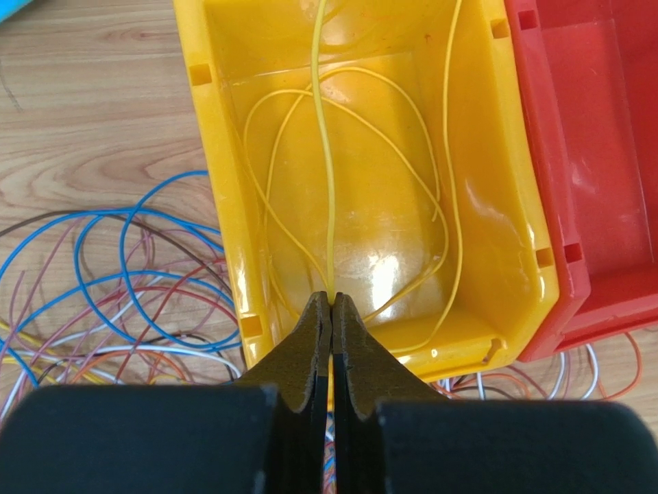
Question: Distance of point 598,42 from camera < 50cm? Return a boolean.
Answer: true

Question: Point 325,303 — depth (cm)?
Answer: 13.4cm

Question: Need depth of point 656,29 from the camera. I need it in cm.
Answer: 22.6cm

Question: Quick one: depth of point 497,133 (cm)?
Answer: 17.3cm

Question: camera to point 574,390 distance pls
I need it in cm.
Answer: 25.9cm

Question: Is distance camera to point 22,327 smaller than 10cm? Return a boolean.
Answer: false

Question: What's the z-distance of point 343,88 from the camera (cm)?
Answer: 23.5cm

